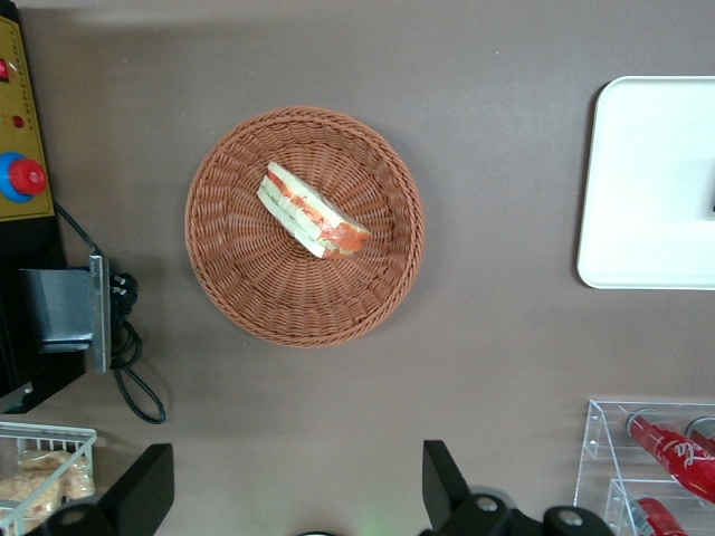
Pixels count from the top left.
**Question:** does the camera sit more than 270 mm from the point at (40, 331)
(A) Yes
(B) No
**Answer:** (A) Yes

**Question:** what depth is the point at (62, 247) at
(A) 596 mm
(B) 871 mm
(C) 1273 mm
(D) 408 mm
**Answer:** (A) 596 mm

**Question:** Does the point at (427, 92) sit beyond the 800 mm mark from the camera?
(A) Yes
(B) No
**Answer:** (B) No

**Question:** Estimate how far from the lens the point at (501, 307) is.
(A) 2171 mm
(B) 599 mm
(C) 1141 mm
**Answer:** (B) 599 mm

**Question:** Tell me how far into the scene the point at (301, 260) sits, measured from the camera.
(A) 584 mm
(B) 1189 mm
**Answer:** (A) 584 mm

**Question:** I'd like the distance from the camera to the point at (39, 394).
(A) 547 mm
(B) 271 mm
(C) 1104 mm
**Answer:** (A) 547 mm

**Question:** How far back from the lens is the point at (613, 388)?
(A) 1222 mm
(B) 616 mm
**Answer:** (B) 616 mm

